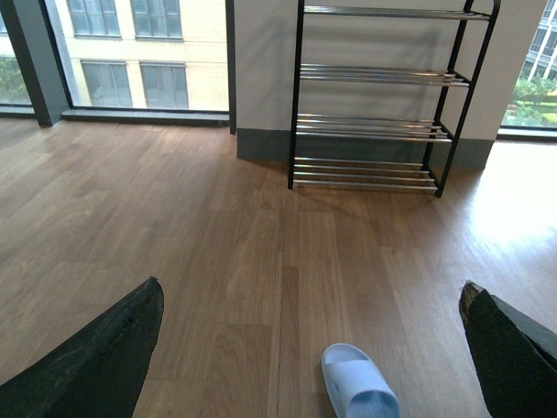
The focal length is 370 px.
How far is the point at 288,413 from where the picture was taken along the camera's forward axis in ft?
1.88

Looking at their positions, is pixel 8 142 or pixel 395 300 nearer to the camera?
pixel 395 300

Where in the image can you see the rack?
(372,76)

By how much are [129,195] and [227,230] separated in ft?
1.24

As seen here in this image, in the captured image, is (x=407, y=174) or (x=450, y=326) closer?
(x=450, y=326)

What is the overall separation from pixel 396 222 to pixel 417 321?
357 mm

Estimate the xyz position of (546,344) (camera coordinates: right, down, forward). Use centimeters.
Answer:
(5.4, 2.7, 7.4)

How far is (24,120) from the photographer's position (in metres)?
1.78

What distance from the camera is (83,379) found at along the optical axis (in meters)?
0.07

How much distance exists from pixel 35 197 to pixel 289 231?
0.81m

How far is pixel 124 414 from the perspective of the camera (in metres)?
0.08

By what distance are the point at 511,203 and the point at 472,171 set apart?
224 millimetres

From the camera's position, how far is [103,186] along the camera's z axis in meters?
1.19

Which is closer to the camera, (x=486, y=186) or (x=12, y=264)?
(x=12, y=264)

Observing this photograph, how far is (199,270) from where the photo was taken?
83.9 cm

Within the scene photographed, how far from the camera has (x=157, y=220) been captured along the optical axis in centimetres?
101.7

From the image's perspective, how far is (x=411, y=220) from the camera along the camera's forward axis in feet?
3.42

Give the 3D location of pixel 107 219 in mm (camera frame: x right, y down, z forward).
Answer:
(-480, 30, 1019)
